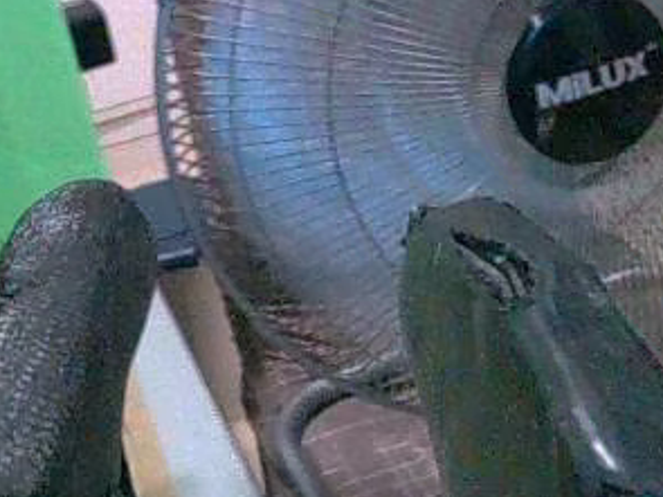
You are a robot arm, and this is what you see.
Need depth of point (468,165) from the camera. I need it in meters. 0.516 m.
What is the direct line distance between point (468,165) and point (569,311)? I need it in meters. 0.447 m.
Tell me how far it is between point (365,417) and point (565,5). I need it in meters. 0.365 m.
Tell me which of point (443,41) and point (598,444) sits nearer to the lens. Point (598,444).
